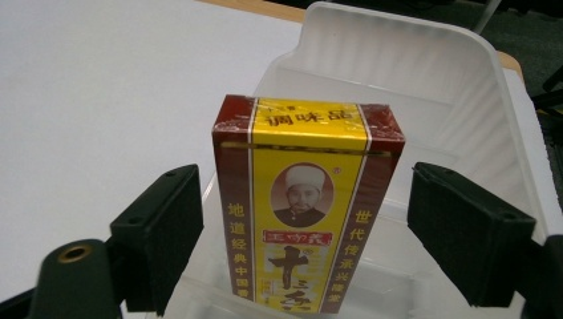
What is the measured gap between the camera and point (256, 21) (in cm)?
36.0

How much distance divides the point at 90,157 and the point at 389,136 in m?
0.235

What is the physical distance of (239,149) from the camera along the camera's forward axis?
9.3cm

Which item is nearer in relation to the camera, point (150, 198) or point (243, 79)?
point (150, 198)

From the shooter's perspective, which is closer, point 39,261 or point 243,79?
point 39,261

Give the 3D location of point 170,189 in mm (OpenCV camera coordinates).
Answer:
(-30, 8, 79)

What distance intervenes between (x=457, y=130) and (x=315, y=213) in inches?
5.39

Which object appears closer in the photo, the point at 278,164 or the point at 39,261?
the point at 278,164

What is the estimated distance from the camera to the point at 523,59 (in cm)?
147.7

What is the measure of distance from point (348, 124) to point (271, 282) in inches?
3.63

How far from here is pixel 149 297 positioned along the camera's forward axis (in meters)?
0.066

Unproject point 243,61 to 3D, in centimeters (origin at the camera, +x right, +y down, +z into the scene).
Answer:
(-4.1, -10.6, 31.4)

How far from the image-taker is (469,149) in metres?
0.171

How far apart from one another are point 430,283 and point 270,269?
0.377ft

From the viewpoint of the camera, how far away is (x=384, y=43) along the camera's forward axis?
21.2cm

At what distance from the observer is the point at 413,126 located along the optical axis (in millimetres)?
208

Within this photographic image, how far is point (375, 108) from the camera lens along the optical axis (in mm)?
103

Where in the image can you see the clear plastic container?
(458, 85)
